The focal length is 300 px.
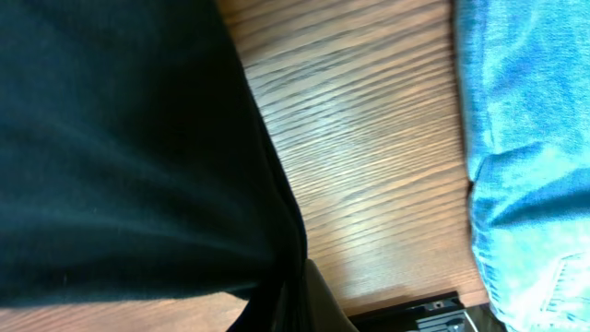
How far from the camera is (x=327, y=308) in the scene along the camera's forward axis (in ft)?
0.20

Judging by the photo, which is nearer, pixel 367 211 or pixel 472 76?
pixel 472 76

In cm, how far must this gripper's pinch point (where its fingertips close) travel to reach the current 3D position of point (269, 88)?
8.3

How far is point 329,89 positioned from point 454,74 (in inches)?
2.40

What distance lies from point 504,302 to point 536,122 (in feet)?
0.71

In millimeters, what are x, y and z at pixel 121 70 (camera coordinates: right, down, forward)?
(-72, -40, 126)

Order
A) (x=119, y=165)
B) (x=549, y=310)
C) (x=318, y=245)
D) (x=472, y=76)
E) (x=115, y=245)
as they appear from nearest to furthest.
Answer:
(x=472, y=76), (x=119, y=165), (x=115, y=245), (x=318, y=245), (x=549, y=310)

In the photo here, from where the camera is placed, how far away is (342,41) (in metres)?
0.13

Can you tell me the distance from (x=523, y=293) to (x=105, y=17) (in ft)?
1.14

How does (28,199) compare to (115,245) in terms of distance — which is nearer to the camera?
(28,199)

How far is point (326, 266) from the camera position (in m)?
0.25

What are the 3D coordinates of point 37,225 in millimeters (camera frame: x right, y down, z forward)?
(-150, 36, 174)

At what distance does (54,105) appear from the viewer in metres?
0.13

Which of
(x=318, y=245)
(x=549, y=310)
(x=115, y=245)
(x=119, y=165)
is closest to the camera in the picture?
(x=119, y=165)

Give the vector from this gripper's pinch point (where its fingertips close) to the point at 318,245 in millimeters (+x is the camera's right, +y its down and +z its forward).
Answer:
(20, 28, 136)

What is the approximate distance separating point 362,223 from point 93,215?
0.564 feet

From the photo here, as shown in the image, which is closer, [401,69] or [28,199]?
[401,69]

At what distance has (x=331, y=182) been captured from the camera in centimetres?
18.5

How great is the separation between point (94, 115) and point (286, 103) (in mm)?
89

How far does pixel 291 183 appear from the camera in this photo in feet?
0.60

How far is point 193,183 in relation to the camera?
0.519ft

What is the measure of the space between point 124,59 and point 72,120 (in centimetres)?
4.3

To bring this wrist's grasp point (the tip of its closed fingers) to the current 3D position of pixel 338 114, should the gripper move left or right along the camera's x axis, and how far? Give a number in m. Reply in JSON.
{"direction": "right", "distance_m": 0.024}

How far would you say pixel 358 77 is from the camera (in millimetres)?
140

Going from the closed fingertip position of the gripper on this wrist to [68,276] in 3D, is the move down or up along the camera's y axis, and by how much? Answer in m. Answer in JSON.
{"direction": "down", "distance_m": 0.039}

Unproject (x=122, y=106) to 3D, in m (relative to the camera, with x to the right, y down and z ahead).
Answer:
(-0.077, -0.026, 0.135)

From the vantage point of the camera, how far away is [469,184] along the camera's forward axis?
0.20 meters
